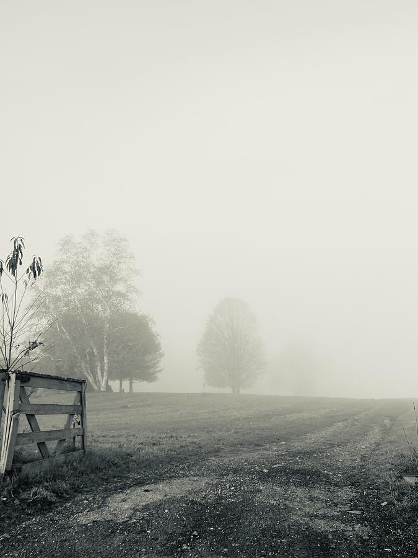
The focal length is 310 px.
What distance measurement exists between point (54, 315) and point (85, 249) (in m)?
9.54

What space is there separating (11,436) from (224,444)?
8670 millimetres

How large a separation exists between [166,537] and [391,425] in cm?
2116

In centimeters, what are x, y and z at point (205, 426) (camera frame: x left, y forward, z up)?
(18, 1775, -855)

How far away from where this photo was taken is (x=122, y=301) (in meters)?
41.0

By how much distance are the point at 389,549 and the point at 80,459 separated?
7.57 metres

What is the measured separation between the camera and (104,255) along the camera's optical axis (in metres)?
41.9

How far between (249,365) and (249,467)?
47982 mm

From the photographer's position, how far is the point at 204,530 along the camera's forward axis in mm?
5215

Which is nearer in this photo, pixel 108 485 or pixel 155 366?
pixel 108 485

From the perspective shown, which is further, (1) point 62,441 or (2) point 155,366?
(2) point 155,366

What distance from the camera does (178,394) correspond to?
4159 centimetres

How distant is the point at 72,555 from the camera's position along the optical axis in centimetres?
450

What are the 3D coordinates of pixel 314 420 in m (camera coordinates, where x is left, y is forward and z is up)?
(-7.40, 21.41, -9.88)

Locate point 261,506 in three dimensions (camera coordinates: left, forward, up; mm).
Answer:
(-1061, 6180, -4589)

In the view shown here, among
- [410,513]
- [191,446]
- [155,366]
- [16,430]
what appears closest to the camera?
[410,513]

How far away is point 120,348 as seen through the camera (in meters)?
39.9

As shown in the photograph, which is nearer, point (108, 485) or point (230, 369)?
point (108, 485)

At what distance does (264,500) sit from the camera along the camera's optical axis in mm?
6539

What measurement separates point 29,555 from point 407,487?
24.0 feet

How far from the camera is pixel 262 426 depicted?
18.2m

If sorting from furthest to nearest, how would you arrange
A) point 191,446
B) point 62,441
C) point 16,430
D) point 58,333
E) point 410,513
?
point 58,333
point 191,446
point 62,441
point 16,430
point 410,513

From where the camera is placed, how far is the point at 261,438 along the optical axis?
14.3m
